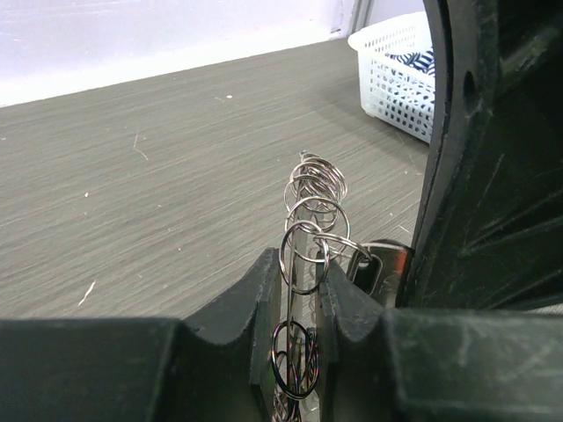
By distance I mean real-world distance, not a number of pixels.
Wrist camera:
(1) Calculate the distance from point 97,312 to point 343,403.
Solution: 0.298 m
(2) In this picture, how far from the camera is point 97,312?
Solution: 0.309 m
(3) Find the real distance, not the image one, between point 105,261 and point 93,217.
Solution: 0.059 m
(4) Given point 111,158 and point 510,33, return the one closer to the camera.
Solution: Point 510,33
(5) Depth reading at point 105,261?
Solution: 0.345 m
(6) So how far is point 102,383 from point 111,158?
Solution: 0.456 m
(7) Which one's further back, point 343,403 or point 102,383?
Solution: Point 343,403
